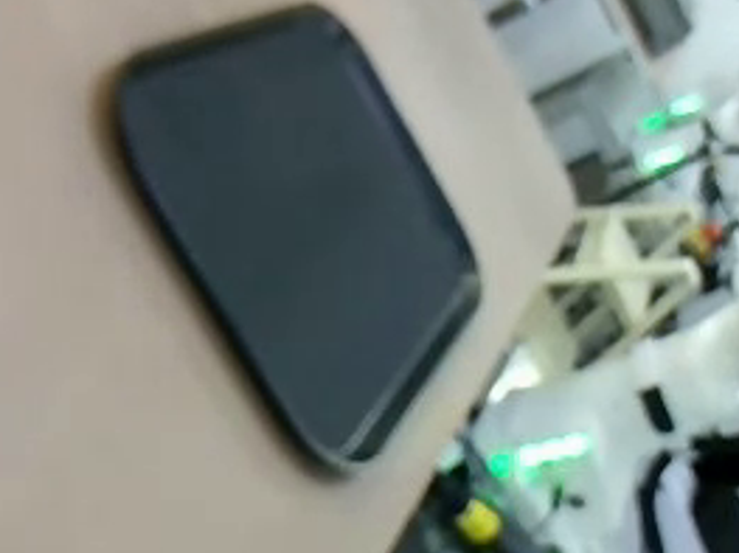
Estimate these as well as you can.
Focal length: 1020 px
How far away does the spot at pixel (94, 43) sit from the point where this was shot? Report lengths in cm. Just the number. 53.5
Where along the depth axis is the spot at pixel (557, 60), counting from the camera? Report lengths in cm. Just the number. 327.0
Checking: how far is the spot at pixel (164, 85) from my camera right now? Report lengths in cm. Just the number. 57.2
Estimate how far from the lens the spot at pixel (642, 391) is. Report lengths in cm. Just the number. 103.8
What depth would a depth sensor at the camera report for the spot at pixel (574, 254)? Report lengths in cm. Just the number. 235.2
Where along the depth axis is the spot at pixel (63, 335), counting from the camera? Report lengths in cm. Just the number. 43.5
How far is the spot at pixel (35, 385) from where the picture was taken? Report lengths in cm. Just the number. 41.1
Find the real distance, not the image one, between the spot at pixel (63, 335) and the spot at pixel (557, 60). Report lengths in cm. Just the number. 302.1
